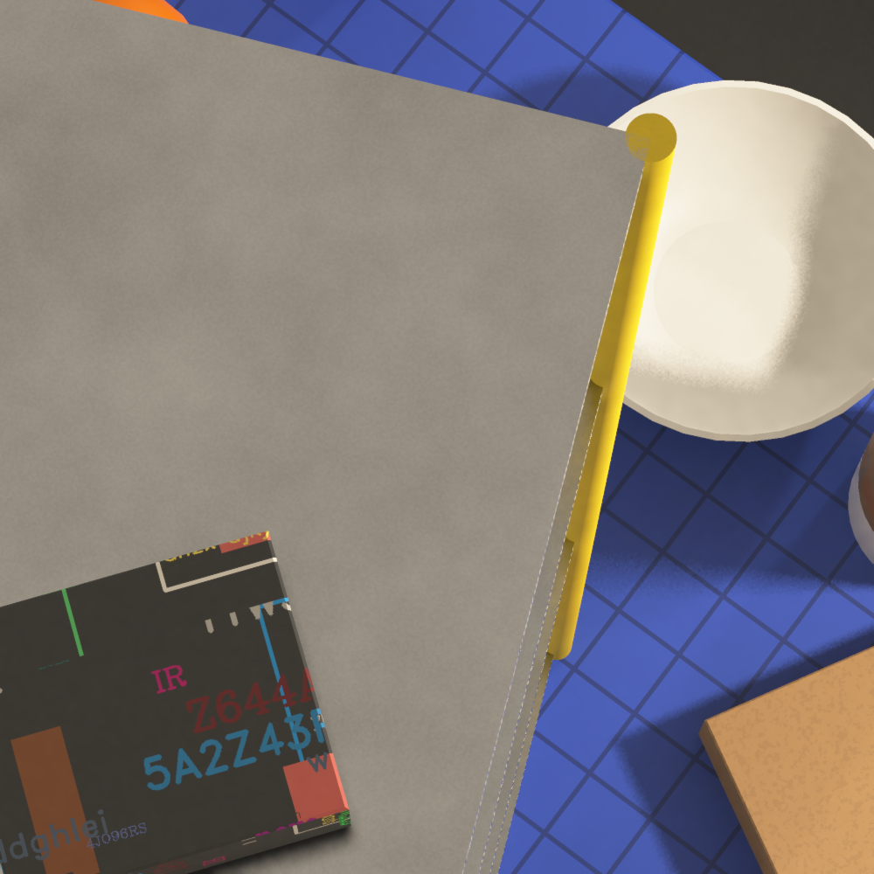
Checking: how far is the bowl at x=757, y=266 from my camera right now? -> 1.7 meters
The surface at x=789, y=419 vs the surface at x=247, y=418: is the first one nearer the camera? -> No
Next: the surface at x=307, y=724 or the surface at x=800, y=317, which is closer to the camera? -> The surface at x=307, y=724
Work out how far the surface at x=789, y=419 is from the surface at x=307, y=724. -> 0.8 meters
